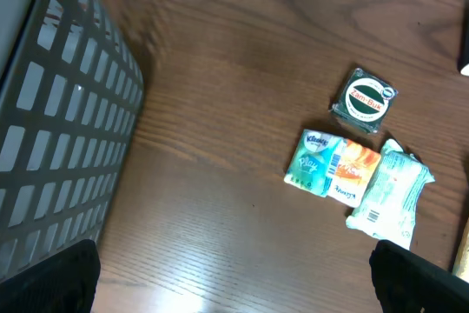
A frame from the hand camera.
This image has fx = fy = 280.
Does the small green packet at x=367, y=95 lie left or right of the jaws? Reply in plain English. My answer: right.
Sideways distance, fingertips to the grey slotted basket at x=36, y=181? Reply in plain English. Roughly 13.2cm left.
Based on this wrist cam shot, is the snack bag at x=383, y=216 left of where the TCP is now? No.
